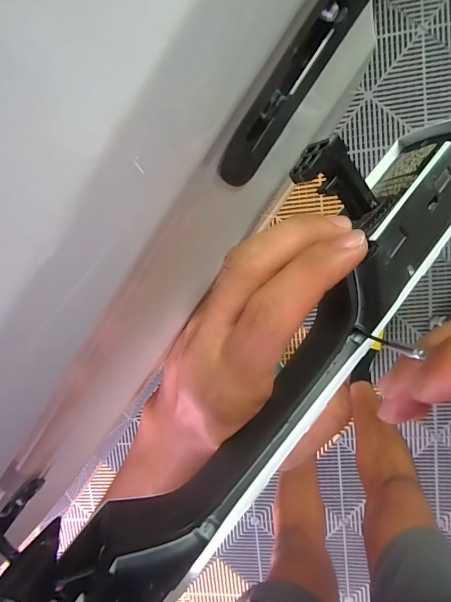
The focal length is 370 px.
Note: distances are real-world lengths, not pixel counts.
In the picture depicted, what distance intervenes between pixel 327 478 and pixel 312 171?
2.991 feet

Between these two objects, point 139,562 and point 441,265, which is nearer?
point 139,562

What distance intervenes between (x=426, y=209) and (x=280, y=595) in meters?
0.635

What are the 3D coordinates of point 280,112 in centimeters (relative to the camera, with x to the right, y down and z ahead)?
(2.1, -7.4, 14.0)

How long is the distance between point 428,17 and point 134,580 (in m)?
1.249

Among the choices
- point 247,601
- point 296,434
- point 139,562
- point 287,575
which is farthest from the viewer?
point 287,575

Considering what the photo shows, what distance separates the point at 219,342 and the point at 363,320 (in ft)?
0.213

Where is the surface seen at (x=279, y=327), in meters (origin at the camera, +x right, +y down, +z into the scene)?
(0.020, 0.009, 0.141)

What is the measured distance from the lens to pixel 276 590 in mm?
591

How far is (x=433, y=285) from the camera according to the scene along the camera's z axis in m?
1.038

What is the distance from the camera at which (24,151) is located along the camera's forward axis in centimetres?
37.2

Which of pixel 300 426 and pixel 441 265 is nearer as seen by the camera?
pixel 300 426

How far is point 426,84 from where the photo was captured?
36.90 inches

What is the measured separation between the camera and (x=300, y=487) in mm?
827

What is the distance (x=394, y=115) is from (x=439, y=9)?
26.2cm

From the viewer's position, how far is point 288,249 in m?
0.148

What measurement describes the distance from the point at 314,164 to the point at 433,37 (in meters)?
1.096

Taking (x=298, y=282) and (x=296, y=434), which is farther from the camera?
(x=296, y=434)

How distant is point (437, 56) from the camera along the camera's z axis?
91.9cm

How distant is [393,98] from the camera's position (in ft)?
3.136

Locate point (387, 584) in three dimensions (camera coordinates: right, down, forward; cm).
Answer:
(21.7, 37.6, 52.0)

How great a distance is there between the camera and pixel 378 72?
94.4cm

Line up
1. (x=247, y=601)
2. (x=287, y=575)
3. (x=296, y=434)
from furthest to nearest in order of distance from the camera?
1. (x=287, y=575)
2. (x=247, y=601)
3. (x=296, y=434)
